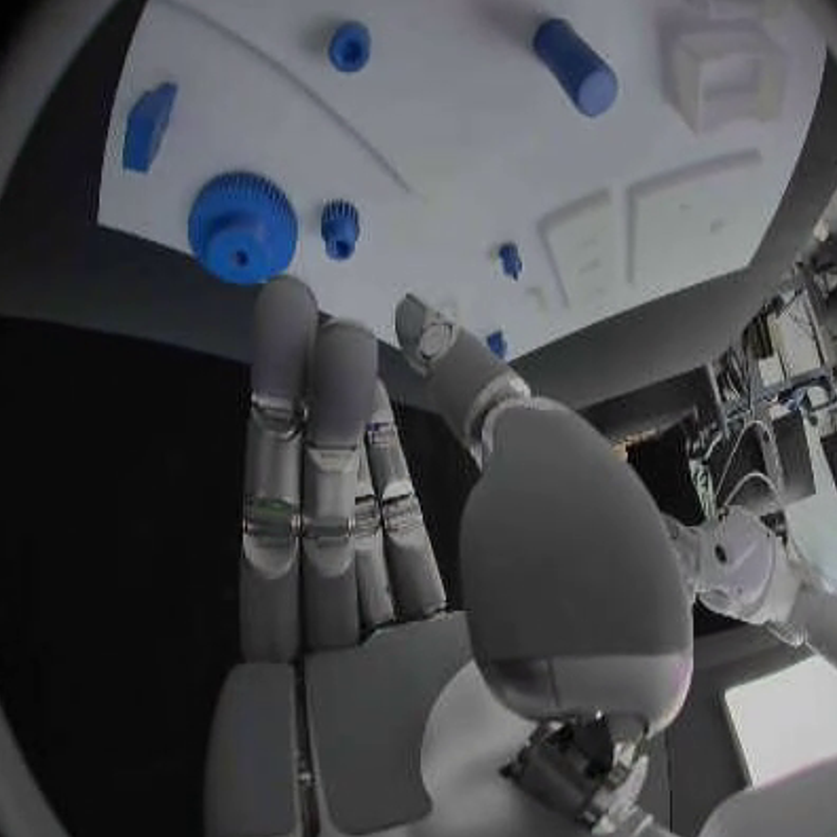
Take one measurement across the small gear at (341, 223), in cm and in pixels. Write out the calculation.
True size ≈ 2.6 cm
Edge pixels: (341, 201), (341, 261)
Size in the image = 261 - 201 = 60 px
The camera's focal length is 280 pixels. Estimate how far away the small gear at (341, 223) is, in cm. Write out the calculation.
Depth = focal length × true size / size in the image = 280 × 2.6 / 60 = 12.1 cm
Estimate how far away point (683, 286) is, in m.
0.22
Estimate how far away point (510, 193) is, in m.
0.14
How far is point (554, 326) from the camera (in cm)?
28.1
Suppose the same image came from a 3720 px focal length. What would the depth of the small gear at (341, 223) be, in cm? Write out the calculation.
Depth = focal length × true size / size in the image = 3720 × 2.6 / 60 = 161.2 cm
